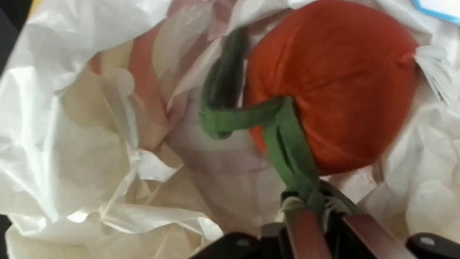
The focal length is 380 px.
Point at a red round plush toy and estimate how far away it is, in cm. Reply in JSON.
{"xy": [333, 58], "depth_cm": 15.1}
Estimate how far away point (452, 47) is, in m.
0.15
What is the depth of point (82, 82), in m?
0.21
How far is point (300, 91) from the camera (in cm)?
15.1
